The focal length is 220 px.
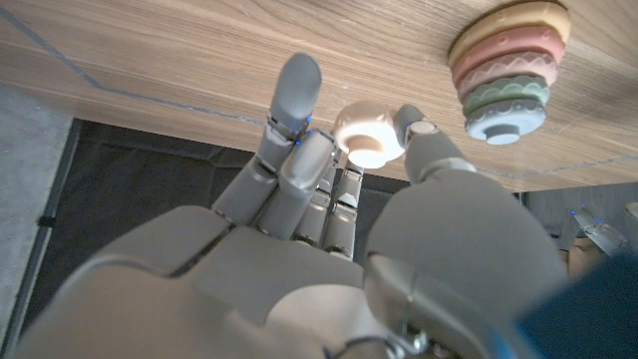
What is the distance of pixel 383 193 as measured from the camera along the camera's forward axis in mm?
812

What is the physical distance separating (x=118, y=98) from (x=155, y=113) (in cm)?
6.5

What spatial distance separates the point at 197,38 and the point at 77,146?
0.663m

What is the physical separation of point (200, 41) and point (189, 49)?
29mm

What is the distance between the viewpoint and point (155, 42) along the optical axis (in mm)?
287

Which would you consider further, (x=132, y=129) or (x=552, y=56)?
(x=132, y=129)

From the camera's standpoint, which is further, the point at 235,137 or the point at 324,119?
the point at 235,137

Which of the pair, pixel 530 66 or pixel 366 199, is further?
pixel 366 199

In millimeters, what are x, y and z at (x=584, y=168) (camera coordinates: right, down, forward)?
(601, -42, 511)

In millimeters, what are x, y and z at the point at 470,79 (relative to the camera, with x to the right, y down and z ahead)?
(141, -95, 212)

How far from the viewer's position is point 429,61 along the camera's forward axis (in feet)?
0.850

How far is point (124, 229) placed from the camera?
63.1 centimetres

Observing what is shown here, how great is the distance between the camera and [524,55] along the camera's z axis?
0.178m

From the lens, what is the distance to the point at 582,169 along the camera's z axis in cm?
51.8

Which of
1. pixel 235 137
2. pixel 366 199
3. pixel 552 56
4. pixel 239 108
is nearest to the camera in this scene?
pixel 552 56

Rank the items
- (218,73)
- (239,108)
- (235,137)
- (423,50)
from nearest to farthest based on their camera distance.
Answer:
(423,50), (218,73), (239,108), (235,137)

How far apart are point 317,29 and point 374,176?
2.030ft

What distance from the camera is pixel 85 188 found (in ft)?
2.059

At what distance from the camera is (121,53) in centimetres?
31.8

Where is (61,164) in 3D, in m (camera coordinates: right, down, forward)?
(-0.728, -0.061, 0.621)

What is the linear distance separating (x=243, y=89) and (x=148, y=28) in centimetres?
13.2

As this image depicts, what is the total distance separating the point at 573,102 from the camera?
0.972ft

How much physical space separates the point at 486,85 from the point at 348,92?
0.183 meters
